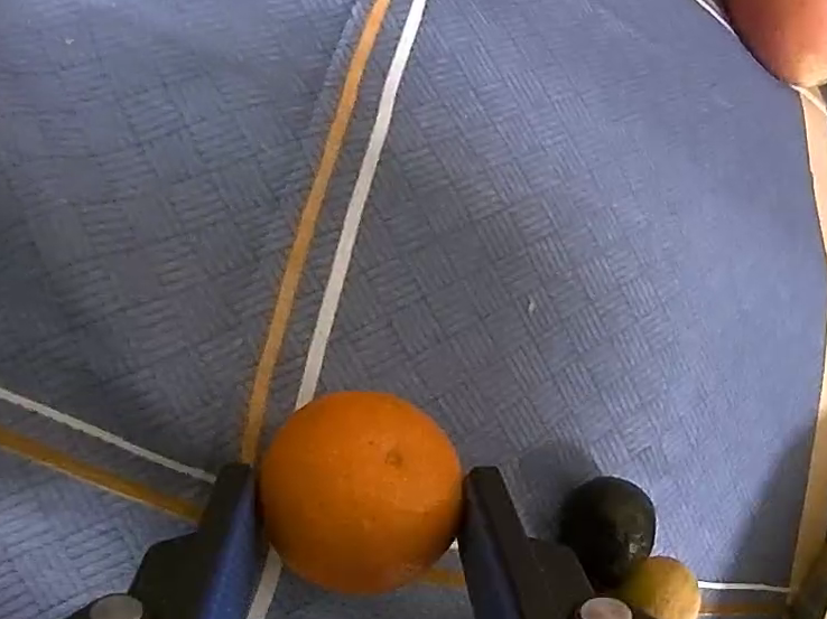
required jaw opening for the orange at <361, 481> (centimeters) ... 3.4
